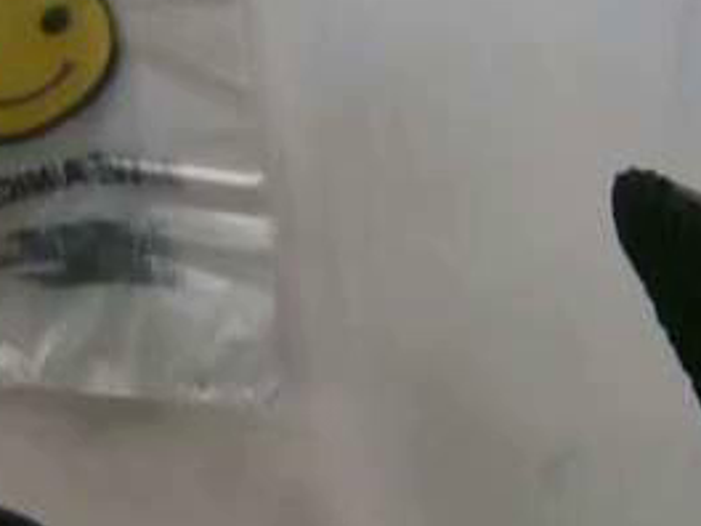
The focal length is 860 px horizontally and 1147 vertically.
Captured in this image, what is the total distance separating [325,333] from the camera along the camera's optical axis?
0.607 meters

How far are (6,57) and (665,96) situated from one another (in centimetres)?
39.7

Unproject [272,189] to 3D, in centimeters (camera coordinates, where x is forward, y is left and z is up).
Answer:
(52.7, 4.9, 3.4)

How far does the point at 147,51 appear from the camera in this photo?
0.514 metres

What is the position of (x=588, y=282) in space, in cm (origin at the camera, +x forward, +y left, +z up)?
(60.0, -14.7, -0.8)

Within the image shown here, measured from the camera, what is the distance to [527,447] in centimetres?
64.4

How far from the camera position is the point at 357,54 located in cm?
53.8

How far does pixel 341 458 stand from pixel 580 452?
0.162 metres

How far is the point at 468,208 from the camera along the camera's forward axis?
1.897 feet

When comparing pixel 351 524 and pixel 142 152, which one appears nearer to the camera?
pixel 142 152

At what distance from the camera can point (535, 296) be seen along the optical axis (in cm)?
60.2

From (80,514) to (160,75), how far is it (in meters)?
0.290

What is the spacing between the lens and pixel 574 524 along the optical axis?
669 mm

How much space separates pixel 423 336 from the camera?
1.999 feet

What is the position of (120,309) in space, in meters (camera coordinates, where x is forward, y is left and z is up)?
(0.567, 0.155, -0.024)

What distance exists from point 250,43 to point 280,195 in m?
0.099

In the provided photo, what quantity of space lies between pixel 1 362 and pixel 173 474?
0.149 metres

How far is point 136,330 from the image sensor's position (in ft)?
1.864

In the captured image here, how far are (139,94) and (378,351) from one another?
0.694 feet
